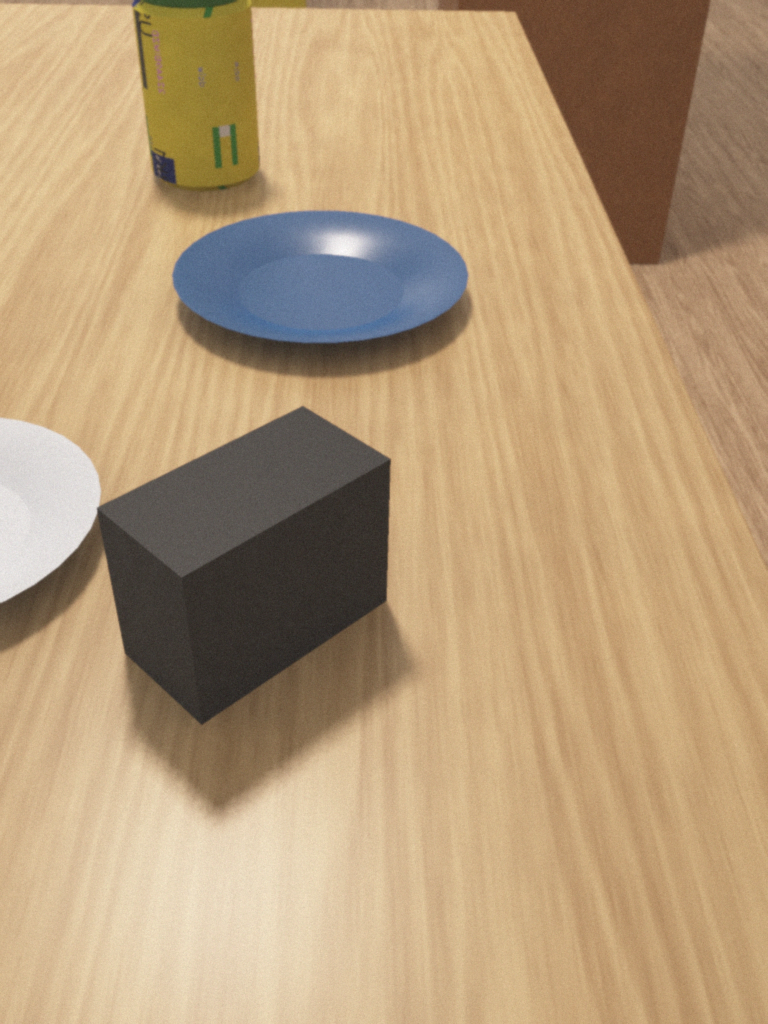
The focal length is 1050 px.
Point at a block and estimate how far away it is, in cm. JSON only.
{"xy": [248, 558], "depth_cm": 37.4}
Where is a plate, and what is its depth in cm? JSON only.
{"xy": [320, 276], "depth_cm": 68.8}
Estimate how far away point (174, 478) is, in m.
0.40
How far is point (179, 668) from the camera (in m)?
0.39
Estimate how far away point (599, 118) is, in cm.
199.8
